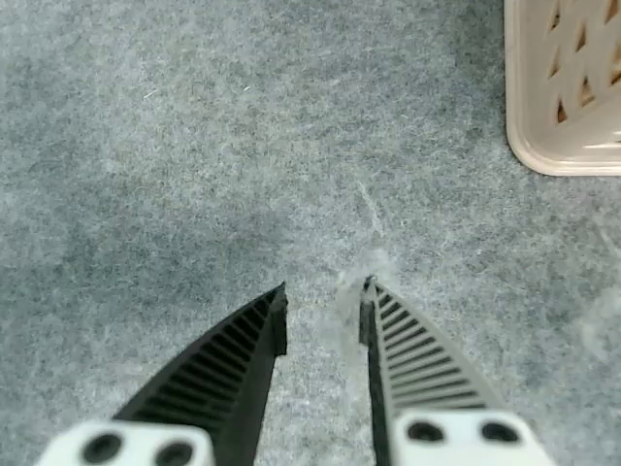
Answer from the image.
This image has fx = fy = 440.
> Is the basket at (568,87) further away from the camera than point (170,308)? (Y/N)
N
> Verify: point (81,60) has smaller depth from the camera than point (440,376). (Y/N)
N
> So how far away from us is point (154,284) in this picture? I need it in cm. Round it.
approximately 18 centimetres
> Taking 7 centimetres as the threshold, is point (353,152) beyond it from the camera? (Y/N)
Y
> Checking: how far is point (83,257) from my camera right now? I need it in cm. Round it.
approximately 18 centimetres
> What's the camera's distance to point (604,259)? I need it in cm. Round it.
approximately 16 centimetres
